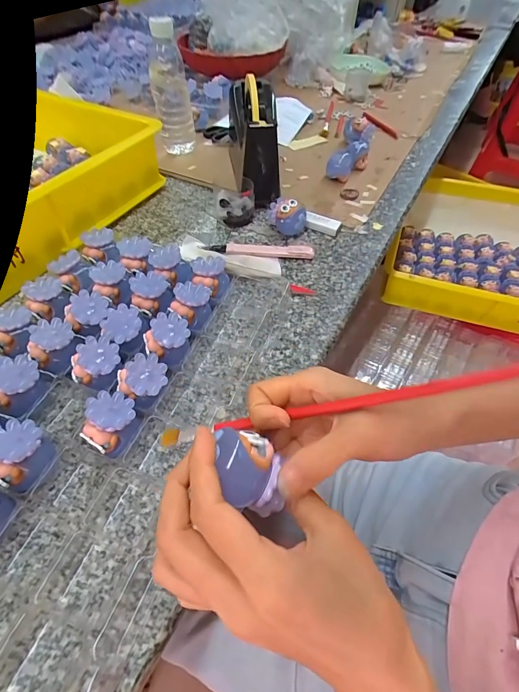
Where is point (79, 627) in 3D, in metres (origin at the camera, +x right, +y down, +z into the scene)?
(-0.119, 0.186, 0.235)

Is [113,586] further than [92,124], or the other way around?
[92,124]

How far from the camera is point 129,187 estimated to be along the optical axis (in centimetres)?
51.7

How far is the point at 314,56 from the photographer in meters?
0.811

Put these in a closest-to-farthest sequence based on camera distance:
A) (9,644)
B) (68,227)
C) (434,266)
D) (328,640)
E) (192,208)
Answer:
(328,640) < (9,644) < (68,227) < (192,208) < (434,266)

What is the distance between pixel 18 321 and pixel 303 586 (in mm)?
337

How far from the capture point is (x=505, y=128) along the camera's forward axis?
1729 mm

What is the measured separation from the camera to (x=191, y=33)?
33.12 inches

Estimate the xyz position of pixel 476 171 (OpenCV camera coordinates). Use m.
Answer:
(1.120, -0.899, 1.828)

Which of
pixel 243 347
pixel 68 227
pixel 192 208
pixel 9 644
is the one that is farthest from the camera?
pixel 192 208

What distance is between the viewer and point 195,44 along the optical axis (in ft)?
2.734

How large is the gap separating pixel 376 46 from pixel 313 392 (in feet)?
3.581

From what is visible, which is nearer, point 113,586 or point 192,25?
point 113,586

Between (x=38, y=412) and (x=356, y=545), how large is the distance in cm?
29.6

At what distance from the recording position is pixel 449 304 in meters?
0.697

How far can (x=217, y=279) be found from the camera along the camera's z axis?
1.273 ft

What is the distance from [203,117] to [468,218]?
0.668 m

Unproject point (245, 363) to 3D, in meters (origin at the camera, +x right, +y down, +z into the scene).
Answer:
(-0.015, 0.018, 0.363)

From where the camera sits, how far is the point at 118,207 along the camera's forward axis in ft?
1.719

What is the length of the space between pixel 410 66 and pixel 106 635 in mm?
1198

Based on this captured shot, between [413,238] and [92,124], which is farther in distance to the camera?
[413,238]

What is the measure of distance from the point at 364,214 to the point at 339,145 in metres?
0.228

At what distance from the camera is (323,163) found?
60.4cm
